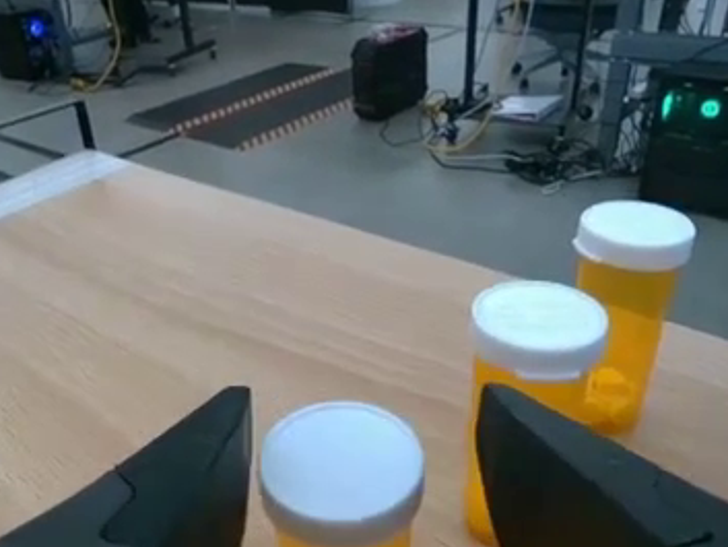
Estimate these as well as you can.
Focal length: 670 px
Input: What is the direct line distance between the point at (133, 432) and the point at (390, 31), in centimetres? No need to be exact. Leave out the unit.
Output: 346
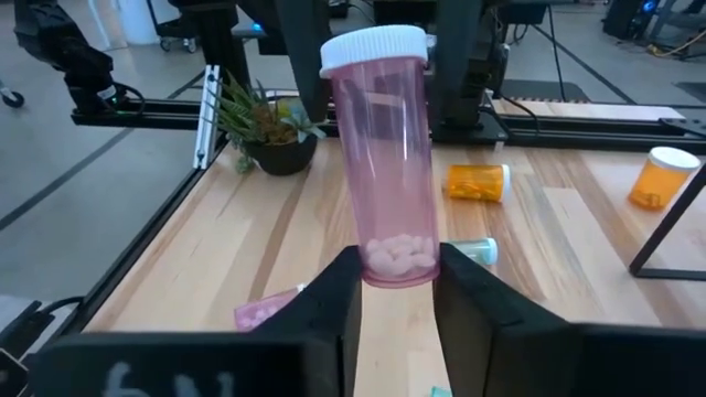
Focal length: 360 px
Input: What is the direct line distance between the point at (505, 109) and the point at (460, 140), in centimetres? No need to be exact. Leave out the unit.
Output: 15
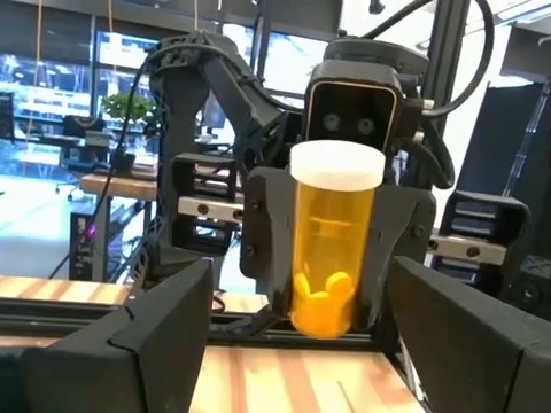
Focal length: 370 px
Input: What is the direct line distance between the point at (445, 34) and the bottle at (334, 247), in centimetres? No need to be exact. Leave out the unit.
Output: 54
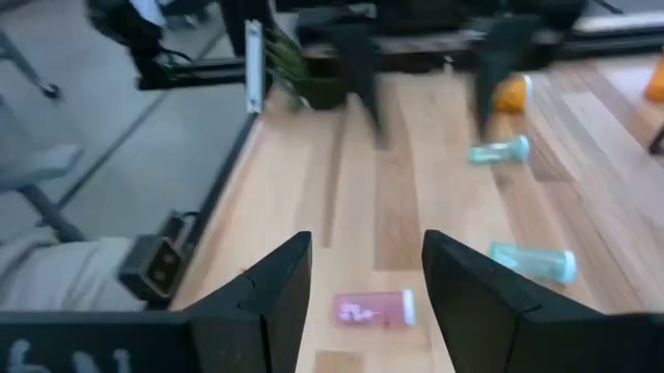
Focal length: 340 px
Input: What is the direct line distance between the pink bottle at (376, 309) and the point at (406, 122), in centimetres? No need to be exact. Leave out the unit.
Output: 29
